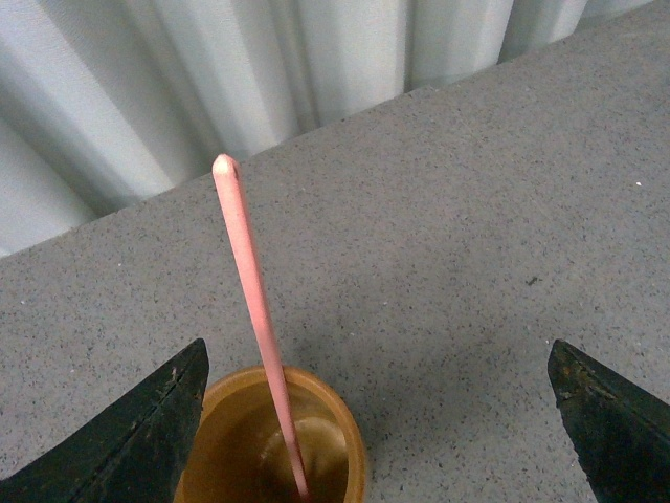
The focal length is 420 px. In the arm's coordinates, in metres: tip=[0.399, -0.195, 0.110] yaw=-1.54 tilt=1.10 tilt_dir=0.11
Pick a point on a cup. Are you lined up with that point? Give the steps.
Cup: at (254, 471)
Where the gripper would land if it went straight down: (391, 460)
Gap right in the picture ≈ -0.075 m
Gap up in the picture ≈ -0.012 m
Picture right, in the arm's axes = (cos(yaw), sin(yaw)) = (cos(-1.54), sin(-1.54)) = (0.031, -1.000)
Picture up, in the arm's axes = (-sin(yaw), cos(yaw)) = (1.000, 0.031)
Move = gap right × picture right + gap up × picture up = -0.075 × (0.031, -1.000) + (-0.012) × (1.000, 0.031) = (-0.014, 0.075) m
Goal = tip + move = (0.399, -0.195) + (-0.014, 0.075) = (0.385, -0.120) m
Distance to move = √((-0.014)² + 0.075²) = 0.076 m
Lined up (within 0.02 m)? 0.076 ≥ 0.02, so no
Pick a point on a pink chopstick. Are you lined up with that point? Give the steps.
Pink chopstick: at (224, 170)
Where the gripper would land if it went straight down: (391, 460)
Gap right in the picture ≈ -0.040 m
Gap up in the picture ≈ 0.053 m
Picture right, in the arm's axes = (cos(yaw), sin(yaw)) = (cos(-1.54), sin(-1.54)) = (0.031, -1.000)
Picture up, in the arm's axes = (-sin(yaw), cos(yaw)) = (1.000, 0.031)
Move = gap right × picture right + gap up × picture up = -0.040 × (0.031, -1.000) + 0.053 × (1.000, 0.031) = (0.052, 0.042) m
Goal = tip + move = (0.399, -0.195) + (0.052, 0.042) = (0.451, -0.153) m
Distance to move = √(0.052² + 0.042²) = 0.067 m
Lined up (within 0.02 m)? 0.067 ≥ 0.02, so no
